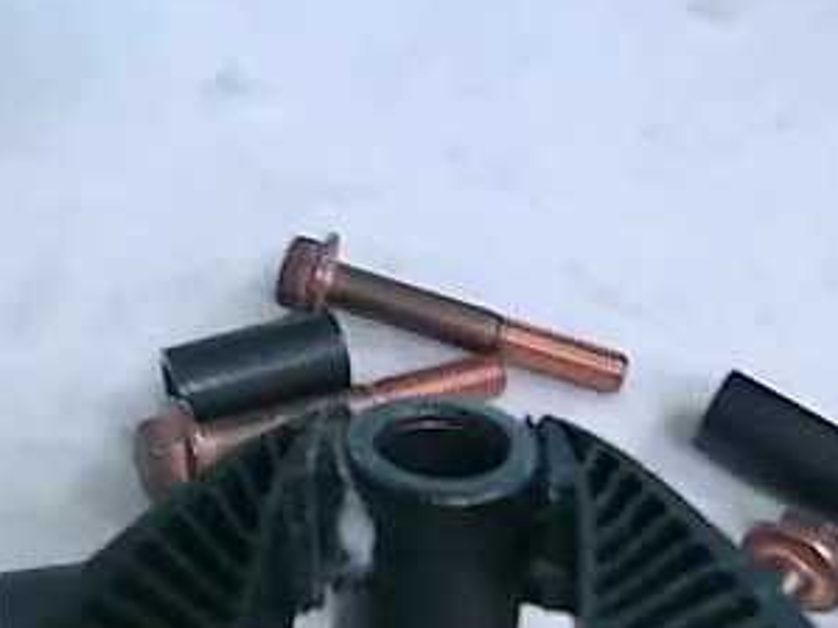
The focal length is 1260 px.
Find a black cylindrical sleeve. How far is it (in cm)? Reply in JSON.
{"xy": [433, 609], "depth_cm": 12.2}
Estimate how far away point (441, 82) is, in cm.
34.7
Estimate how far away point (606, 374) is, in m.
0.260
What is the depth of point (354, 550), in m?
0.120
